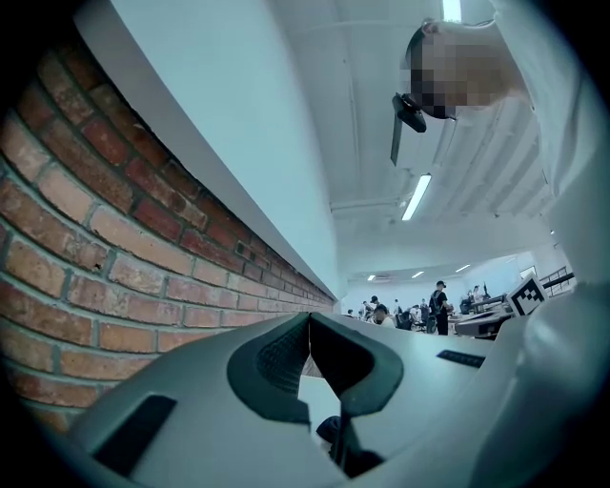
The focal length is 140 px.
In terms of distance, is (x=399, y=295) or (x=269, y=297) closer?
(x=269, y=297)

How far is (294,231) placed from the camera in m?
0.599

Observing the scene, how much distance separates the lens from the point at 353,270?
3319 millimetres

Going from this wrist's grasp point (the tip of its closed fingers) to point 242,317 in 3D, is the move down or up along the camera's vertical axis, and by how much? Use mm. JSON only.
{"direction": "down", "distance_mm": 200}

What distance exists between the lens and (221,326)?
1.117ft

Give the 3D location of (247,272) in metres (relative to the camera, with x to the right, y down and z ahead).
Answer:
(-0.205, 0.104, 0.485)

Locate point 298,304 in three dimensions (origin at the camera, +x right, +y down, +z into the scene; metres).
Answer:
(-0.046, 0.433, 0.963)

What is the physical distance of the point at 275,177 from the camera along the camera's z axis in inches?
17.56

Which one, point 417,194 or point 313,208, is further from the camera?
point 417,194

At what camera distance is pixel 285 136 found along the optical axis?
537 mm

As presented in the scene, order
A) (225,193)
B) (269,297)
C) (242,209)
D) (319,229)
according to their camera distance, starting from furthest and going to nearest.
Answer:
(319,229)
(269,297)
(242,209)
(225,193)

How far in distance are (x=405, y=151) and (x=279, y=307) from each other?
6.339 ft

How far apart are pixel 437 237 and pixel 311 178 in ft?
12.422

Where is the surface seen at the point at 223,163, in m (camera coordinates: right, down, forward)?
(-0.155, -0.150, 0.231)

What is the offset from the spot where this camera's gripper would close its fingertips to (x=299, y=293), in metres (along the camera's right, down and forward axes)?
(-0.048, 0.307, 0.890)

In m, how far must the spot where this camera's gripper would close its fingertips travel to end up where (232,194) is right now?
0.317

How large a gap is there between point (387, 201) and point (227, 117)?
237.9 centimetres

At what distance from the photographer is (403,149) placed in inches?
49.03

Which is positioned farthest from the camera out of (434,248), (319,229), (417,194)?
(434,248)

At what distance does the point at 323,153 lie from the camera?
5.875ft

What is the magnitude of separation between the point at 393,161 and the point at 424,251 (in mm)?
2582

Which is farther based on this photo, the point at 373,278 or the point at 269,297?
the point at 373,278

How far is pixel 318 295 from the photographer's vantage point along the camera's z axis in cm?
161.2

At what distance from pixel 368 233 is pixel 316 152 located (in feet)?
8.663

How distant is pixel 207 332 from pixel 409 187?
266.4 cm

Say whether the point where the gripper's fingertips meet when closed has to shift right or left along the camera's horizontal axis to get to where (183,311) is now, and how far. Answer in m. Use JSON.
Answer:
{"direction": "left", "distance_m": 0.277}

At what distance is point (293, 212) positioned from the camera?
585mm
